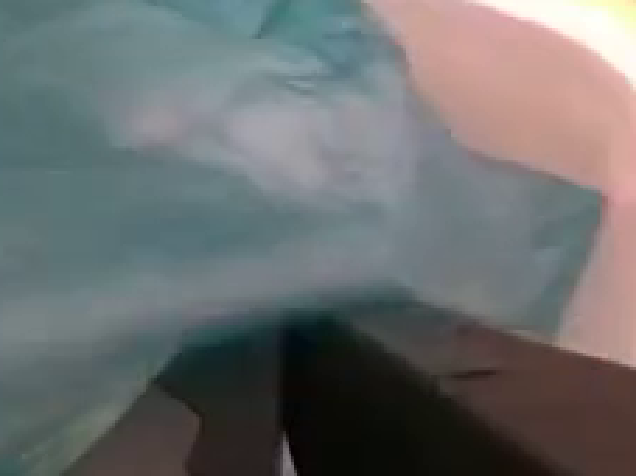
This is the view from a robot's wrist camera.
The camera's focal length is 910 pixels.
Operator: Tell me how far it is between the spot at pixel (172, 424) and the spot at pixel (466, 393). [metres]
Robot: 0.022 m
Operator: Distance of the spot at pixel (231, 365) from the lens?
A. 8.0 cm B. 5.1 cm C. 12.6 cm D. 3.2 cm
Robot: A
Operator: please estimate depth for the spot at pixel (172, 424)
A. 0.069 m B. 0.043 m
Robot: A
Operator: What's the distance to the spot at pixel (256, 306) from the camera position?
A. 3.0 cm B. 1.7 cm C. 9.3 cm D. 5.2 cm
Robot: C
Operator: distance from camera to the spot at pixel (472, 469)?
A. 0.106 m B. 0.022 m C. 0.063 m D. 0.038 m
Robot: C
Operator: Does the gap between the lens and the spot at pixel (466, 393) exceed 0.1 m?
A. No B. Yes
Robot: A
